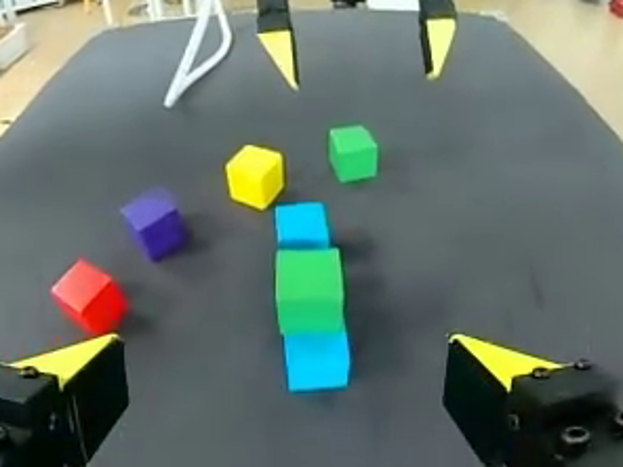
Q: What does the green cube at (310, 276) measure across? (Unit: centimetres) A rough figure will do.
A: About 3 cm
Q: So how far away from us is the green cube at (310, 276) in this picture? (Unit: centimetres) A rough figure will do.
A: About 20 cm
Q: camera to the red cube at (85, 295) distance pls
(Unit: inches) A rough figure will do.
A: About 9 in
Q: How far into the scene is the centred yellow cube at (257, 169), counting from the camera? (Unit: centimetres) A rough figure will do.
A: About 31 cm
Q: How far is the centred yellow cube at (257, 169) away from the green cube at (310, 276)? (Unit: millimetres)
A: About 130 mm
